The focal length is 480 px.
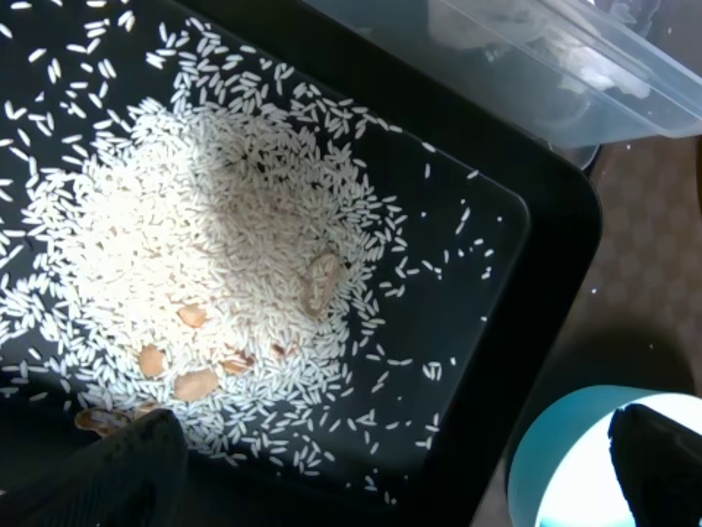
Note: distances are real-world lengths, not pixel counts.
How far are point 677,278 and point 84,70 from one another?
0.969 ft

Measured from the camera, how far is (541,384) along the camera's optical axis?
234mm

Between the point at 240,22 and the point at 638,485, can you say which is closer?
the point at 638,485

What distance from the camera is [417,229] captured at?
216 millimetres

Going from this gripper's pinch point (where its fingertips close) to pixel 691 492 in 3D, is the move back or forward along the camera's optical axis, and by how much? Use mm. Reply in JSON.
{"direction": "back", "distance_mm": 27}

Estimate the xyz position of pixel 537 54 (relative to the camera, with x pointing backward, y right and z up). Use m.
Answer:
(-0.143, 0.059, 0.065)

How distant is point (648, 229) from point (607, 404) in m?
0.095

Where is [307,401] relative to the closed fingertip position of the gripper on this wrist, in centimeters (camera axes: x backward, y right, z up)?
(-12.0, -2.7, -2.8)

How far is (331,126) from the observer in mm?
206

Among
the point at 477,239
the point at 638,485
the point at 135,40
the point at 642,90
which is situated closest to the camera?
the point at 638,485

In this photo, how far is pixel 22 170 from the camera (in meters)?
0.189

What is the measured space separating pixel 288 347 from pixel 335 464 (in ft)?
0.200

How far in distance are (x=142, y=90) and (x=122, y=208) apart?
47 millimetres

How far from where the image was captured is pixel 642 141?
0.231 metres

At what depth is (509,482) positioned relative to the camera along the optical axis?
23.3cm

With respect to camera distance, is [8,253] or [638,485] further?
[8,253]

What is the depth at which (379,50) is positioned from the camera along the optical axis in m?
0.166

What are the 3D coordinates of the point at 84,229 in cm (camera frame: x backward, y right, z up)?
(-19.4, -10.3, 1.3)

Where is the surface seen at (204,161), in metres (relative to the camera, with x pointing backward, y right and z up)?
(-0.199, -0.059, 0.041)

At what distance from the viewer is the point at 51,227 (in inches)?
7.58

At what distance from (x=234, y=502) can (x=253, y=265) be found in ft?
0.330

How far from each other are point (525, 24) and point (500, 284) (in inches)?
4.97

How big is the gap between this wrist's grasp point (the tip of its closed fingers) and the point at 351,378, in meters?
0.124

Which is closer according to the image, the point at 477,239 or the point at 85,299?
the point at 85,299

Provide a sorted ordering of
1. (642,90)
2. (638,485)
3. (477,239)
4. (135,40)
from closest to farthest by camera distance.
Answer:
(638,485) < (642,90) < (135,40) < (477,239)

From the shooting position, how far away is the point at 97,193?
19.4 centimetres

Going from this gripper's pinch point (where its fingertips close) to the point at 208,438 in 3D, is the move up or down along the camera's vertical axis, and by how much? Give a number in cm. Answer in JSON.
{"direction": "down", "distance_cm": 4.1}
